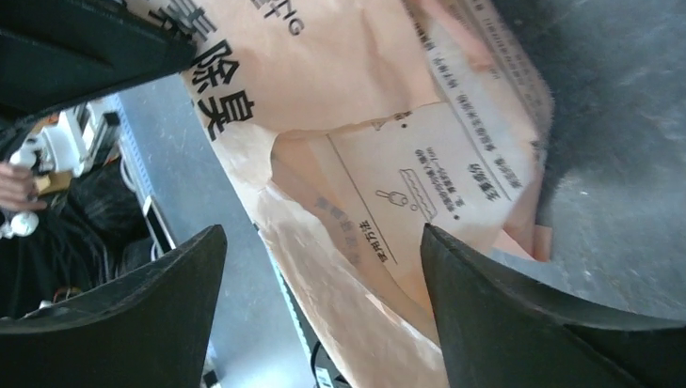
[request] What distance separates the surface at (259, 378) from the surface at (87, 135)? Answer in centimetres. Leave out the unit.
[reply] 73.3
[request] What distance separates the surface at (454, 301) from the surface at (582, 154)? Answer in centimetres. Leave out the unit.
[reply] 14.6
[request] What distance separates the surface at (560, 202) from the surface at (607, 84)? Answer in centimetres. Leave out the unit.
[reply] 6.6
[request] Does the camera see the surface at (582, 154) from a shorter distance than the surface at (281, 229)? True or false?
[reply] False.
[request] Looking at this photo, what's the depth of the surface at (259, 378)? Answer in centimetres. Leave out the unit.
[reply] 63.0
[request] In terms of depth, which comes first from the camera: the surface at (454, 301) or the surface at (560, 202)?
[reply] surface at (454, 301)
